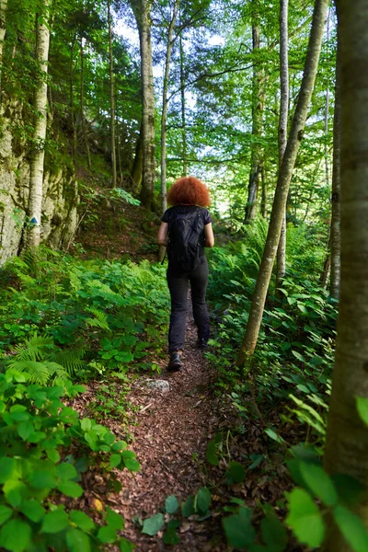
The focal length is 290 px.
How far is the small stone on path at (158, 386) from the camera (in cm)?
303.7
